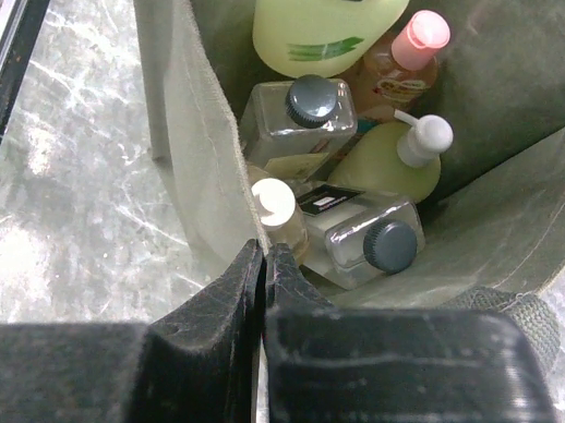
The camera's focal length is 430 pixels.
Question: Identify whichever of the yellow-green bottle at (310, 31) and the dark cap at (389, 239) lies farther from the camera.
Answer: dark cap

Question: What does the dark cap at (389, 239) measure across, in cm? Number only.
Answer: 3.5

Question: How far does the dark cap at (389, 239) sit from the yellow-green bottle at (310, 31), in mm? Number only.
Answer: 141

